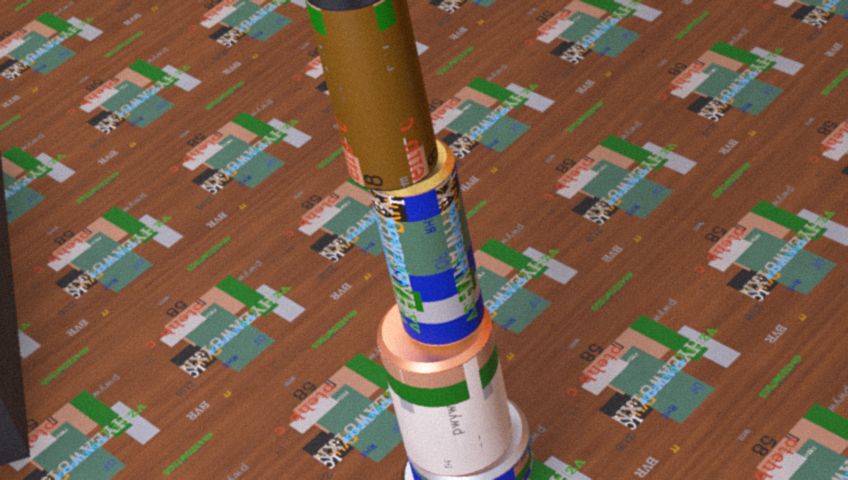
Q: Tell me which of the spot at (517, 414) and the spot at (585, 270) is more distant from the lens.
A: the spot at (585, 270)
Q: Along the viewing direction, how far away is the can at (447, 398)?
A: 1.06 meters
Q: Which is at less depth: the spot at (372, 307) or the spot at (305, 36)?
A: the spot at (372, 307)
